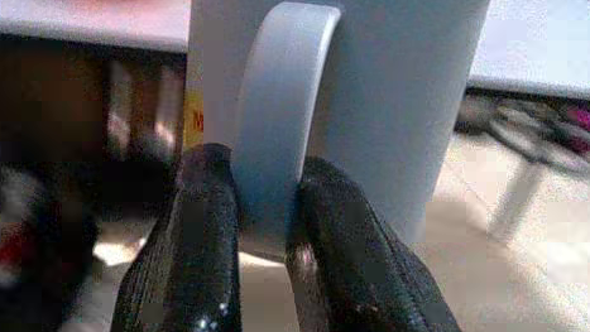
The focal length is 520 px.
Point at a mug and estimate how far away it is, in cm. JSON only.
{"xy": [365, 22], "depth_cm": 10.3}
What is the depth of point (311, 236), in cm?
7.6
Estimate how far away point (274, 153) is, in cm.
8.7
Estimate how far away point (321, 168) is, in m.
0.096
